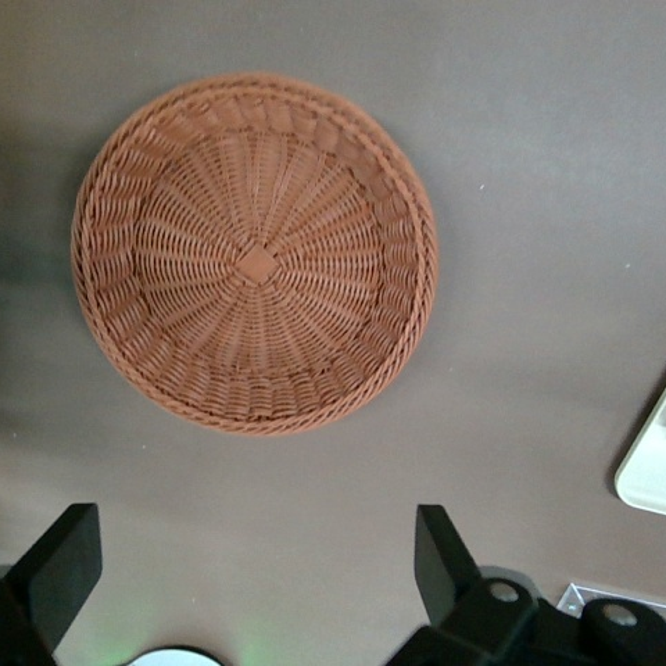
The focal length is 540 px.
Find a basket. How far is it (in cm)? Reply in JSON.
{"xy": [253, 246], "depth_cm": 46.1}
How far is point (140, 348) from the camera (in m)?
0.477
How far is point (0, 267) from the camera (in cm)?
49.2
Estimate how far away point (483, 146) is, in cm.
44.0
